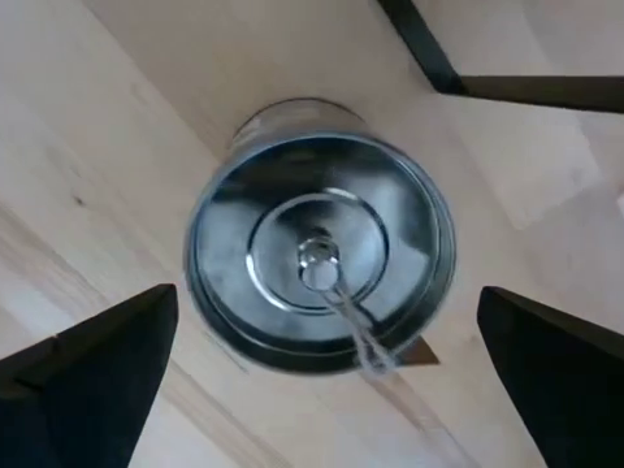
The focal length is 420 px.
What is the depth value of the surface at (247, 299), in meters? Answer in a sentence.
The z-distance from the camera to the surface at (247, 299) is 0.123 meters.
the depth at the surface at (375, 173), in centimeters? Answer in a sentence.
Along the camera's viewing axis, the surface at (375, 173) is 11.0 centimeters out.
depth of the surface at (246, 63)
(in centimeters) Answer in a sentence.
The estimated depth of the surface at (246, 63) from the camera is 17.5 centimeters.
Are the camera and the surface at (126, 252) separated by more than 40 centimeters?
nope
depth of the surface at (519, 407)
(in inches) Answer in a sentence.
The camera sees the surface at (519, 407) at a depth of 3.7 inches.
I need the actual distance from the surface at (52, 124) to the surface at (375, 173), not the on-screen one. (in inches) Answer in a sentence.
Measured point to point, the surface at (52, 124) and the surface at (375, 173) are 5.9 inches apart.
